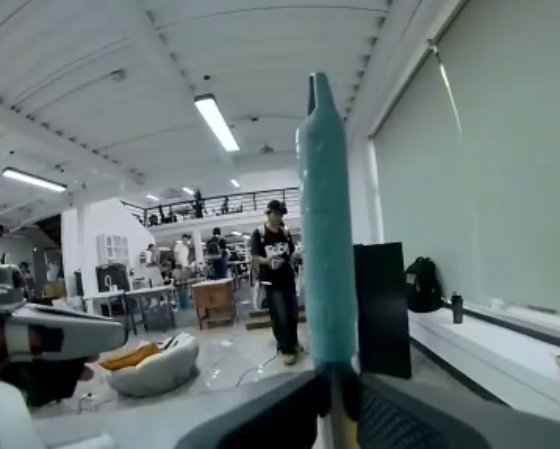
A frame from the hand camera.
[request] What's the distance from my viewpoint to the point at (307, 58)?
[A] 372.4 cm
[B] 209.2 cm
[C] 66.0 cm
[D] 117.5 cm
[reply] [B]
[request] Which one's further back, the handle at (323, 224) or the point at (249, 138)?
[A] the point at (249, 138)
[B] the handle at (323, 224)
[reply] [A]
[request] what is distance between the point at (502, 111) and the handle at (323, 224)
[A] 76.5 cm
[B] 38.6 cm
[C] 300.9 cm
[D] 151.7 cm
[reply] [D]
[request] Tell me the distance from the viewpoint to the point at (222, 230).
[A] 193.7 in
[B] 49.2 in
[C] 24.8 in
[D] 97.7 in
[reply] [A]
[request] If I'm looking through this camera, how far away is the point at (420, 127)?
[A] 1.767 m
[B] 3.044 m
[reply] [A]
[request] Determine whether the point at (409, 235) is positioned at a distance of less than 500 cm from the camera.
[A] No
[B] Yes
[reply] [B]
